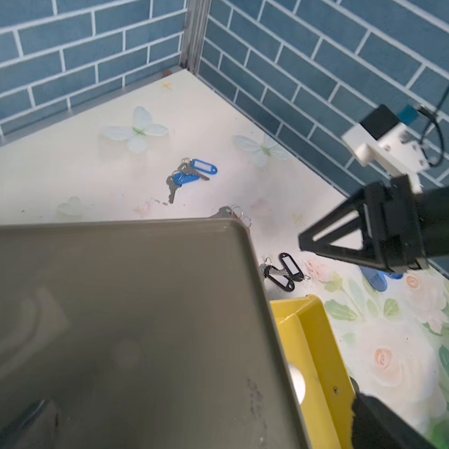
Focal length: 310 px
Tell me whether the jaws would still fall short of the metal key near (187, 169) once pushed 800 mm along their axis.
Nope.

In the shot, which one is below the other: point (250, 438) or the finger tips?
Point (250, 438).

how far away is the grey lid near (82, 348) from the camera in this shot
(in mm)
160 mm.

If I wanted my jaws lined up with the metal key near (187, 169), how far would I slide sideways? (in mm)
Left 28 mm.

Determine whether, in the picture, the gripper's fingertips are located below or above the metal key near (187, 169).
Below.

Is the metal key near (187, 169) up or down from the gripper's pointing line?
Down.

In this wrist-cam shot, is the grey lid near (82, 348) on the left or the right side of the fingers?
Left.

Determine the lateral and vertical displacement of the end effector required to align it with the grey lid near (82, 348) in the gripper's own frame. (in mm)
Left 62 mm, down 36 mm.

